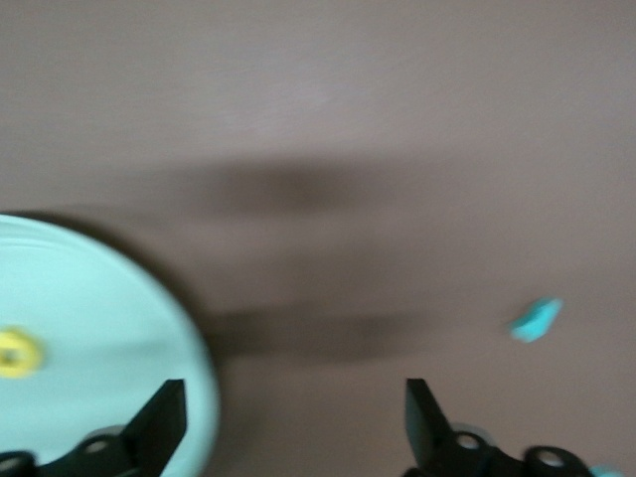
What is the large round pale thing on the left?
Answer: a mint-green plate
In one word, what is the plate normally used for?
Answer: Eating
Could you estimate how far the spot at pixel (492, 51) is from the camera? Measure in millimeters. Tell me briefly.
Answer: It's 198 mm away.
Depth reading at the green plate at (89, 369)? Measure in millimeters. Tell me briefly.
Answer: Roughly 212 mm.
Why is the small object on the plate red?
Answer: The small object on the plate is yellow, not red.
